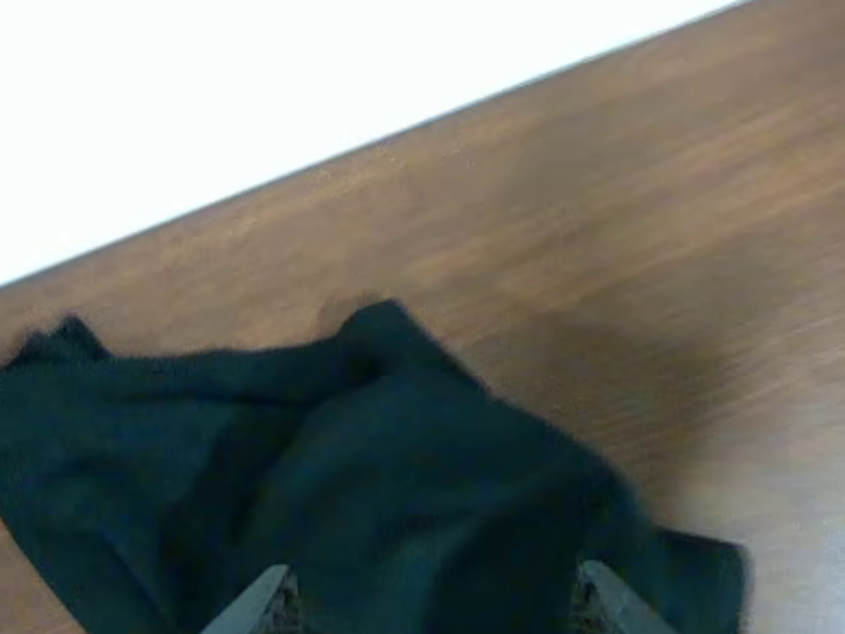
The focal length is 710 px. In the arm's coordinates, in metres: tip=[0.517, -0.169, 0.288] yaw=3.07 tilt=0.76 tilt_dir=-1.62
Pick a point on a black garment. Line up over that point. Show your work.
Black garment: at (322, 457)
Spot straight below the gripper: (451, 579)
Offset right in the image: about -0.063 m
Offset up in the image: about 0.057 m
Image right, in the arm's axes = (cos(yaw), sin(yaw)) = (cos(3.07), sin(3.07)) = (-0.997, 0.072)
Image up, in the arm's axes = (-sin(yaw), cos(yaw)) = (-0.072, -0.997)
Move = offset right * image right + offset up * image up = -0.063 * (-0.997, 0.072) + 0.057 * (-0.072, -0.997) = (0.059, -0.061) m
Target = tip + move = (0.517, -0.169) + (0.059, -0.061) = (0.576, -0.230) m
Length of the move = sqrt(0.059^2 + (-0.061)^2) = 0.085 m
Lined up before the move (within 0.02 m)? 0.085 >= 0.02, so no
